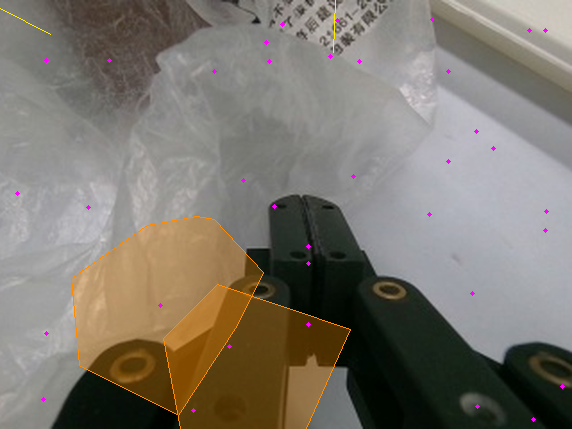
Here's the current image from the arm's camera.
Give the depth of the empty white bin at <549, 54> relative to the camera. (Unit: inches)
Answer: The empty white bin at <549, 54> sits about 4.8 inches away.
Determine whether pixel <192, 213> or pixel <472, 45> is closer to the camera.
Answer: That would be pixel <192, 213>.
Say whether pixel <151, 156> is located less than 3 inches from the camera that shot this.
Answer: Nope
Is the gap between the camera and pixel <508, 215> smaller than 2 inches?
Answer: Nope
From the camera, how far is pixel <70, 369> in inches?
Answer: It's about 3.6 inches away.
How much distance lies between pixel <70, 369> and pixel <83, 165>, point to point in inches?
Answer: Straight line: 2.3 inches.
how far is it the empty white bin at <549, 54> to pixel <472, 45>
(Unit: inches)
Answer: My estimate is 1.5 inches.
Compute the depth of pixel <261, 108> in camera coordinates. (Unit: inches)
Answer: About 4.6 inches from the camera.
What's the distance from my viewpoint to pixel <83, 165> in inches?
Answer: That's 4.5 inches.
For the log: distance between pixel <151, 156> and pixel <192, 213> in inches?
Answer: approx 0.9 inches
